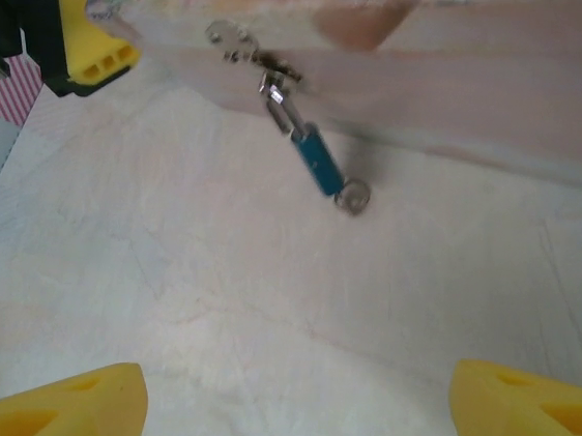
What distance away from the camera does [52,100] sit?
19.16 inches

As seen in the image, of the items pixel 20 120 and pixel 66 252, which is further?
pixel 20 120

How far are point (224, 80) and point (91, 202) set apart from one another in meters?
0.200

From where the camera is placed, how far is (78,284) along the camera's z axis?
304 millimetres

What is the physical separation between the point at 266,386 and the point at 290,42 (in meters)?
0.134

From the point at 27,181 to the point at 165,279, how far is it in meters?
0.313

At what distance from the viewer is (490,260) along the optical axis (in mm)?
134

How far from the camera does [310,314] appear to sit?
0.170 m

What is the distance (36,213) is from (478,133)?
419mm

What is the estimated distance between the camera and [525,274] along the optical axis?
0.127 meters

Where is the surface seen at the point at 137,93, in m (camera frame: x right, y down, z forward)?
(-0.130, -0.105, 0.345)

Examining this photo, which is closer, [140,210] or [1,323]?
[140,210]

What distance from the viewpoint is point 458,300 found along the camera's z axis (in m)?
0.136

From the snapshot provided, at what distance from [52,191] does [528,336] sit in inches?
16.27

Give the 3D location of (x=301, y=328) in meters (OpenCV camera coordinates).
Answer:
(0.005, 0.047, 0.171)

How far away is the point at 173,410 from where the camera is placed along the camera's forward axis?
0.660 feet

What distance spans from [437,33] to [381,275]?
0.311 ft

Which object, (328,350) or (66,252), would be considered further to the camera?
(66,252)

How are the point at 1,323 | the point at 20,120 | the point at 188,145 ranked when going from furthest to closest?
the point at 20,120 > the point at 1,323 > the point at 188,145

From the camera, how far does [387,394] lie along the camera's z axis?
0.461ft

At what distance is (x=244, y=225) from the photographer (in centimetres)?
21.2

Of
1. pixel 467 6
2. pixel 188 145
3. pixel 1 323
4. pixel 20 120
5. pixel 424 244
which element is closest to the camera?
pixel 467 6

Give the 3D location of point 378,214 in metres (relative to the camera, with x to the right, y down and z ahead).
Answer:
(0.036, -0.001, 0.166)
